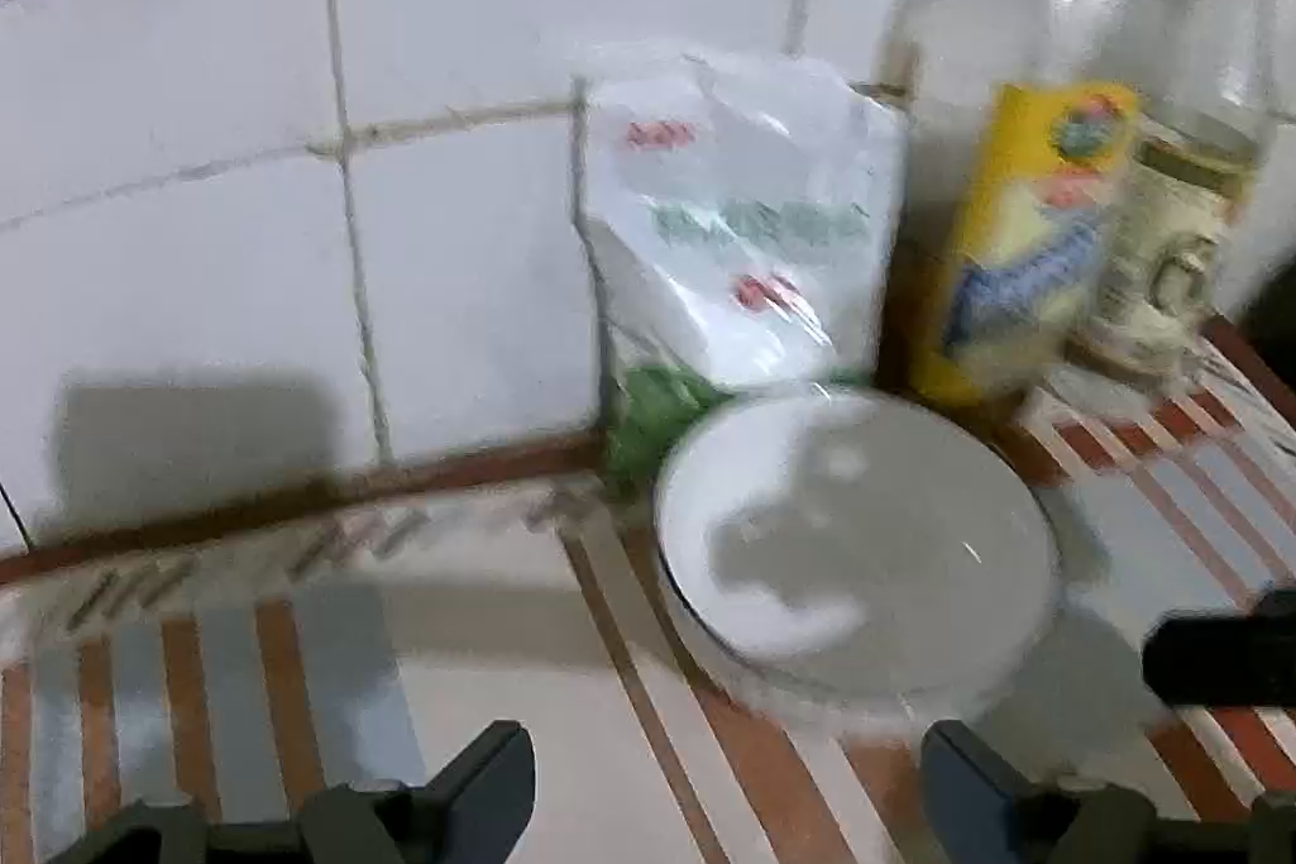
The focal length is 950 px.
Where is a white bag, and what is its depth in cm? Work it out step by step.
Location: (749, 233)
Opposite edges: (596, 270), (883, 270)
Span in pixels = 883 - 596 = 287 px
Physical span ~ 10.1 cm
Depth = focal length * physical span / span in pixels = 950 * 10.1 / 287 = 33.4 cm
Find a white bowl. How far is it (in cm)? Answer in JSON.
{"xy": [852, 547], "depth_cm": 30.4}
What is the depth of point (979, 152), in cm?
28.8
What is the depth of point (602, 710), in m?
0.28
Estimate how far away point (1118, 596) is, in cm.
34.0
